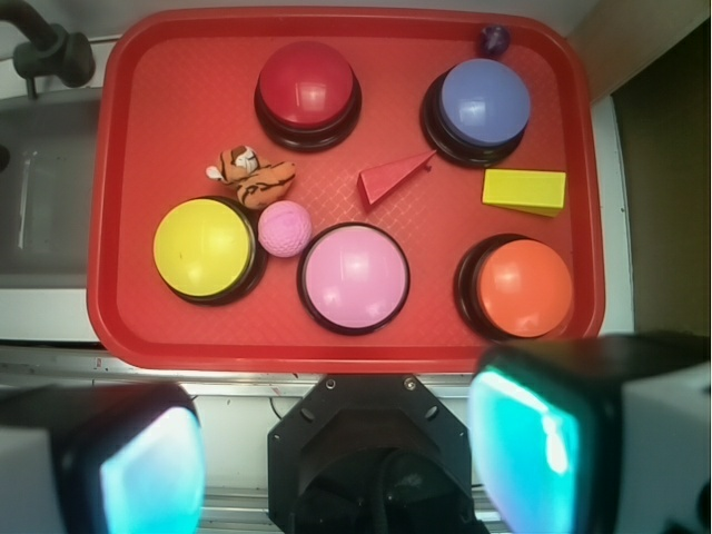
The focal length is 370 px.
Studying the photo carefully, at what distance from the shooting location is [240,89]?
0.309 m

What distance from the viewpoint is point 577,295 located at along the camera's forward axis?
29.8cm

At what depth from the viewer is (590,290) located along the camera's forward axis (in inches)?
11.38

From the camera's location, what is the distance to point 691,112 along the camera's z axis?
24.3 centimetres

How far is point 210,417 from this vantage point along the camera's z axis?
29.3 centimetres

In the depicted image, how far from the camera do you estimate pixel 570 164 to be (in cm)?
30.5

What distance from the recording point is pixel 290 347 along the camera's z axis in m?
0.292

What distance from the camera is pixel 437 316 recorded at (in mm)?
295

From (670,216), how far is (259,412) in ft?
1.206

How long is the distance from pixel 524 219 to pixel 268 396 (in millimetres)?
257

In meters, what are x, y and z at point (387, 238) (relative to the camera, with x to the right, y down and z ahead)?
(0.036, -0.024, 0.267)

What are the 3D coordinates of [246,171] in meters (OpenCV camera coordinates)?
(-0.067, -0.074, 0.269)

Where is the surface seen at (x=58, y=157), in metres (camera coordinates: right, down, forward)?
(-0.249, -0.102, 0.307)

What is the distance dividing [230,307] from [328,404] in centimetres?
10.8

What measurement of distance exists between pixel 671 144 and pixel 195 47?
1.337ft

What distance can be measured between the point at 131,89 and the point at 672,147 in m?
0.454

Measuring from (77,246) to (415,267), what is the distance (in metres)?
0.286

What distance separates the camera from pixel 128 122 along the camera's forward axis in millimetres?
306
